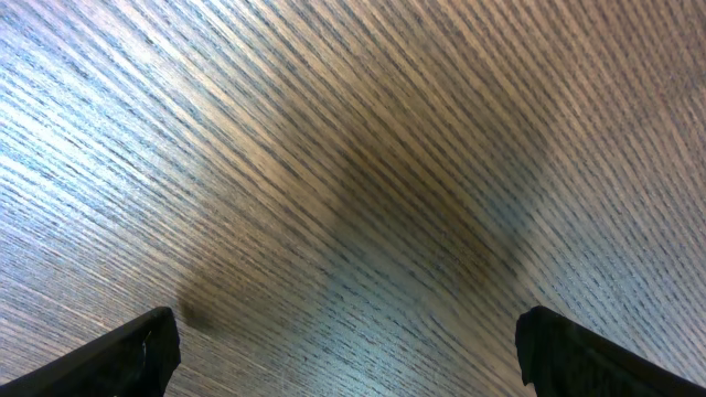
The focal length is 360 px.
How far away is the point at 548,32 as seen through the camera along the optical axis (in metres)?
0.078

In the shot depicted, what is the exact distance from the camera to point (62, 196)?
3.35 inches

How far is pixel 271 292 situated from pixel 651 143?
10.7 cm

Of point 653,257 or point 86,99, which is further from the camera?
point 653,257

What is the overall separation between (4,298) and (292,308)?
0.076 metres

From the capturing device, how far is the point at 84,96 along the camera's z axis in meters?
0.077

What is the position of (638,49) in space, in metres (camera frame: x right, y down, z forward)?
(0.065, -0.034, 0.081)

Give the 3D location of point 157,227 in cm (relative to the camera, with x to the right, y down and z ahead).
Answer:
(-5.0, 0.7, 9.0)

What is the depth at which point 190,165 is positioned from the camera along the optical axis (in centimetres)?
8.4

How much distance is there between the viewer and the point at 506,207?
0.094 meters

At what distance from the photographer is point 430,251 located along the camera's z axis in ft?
0.322

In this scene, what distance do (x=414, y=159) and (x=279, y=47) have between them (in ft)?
0.130

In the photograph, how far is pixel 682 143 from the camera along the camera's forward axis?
9.1cm

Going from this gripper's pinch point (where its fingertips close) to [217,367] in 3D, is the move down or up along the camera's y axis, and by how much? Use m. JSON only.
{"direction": "down", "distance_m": 0.018}

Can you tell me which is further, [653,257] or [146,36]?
[653,257]

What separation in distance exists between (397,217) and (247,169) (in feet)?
0.129

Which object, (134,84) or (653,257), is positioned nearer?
(134,84)

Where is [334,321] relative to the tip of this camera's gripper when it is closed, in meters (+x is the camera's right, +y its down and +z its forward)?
(-0.005, 0.002, 0.010)

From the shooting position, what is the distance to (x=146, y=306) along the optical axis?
0.325 feet

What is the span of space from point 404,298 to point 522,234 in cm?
3.7

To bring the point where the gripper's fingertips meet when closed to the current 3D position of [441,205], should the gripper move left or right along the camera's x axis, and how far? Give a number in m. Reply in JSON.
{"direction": "right", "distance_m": 0.023}

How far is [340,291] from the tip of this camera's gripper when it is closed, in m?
0.010

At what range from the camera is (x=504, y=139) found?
3.42 inches

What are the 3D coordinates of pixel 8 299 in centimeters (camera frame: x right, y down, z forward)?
(-9.3, 2.7, 9.5)

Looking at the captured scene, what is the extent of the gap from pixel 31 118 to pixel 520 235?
12.1 centimetres
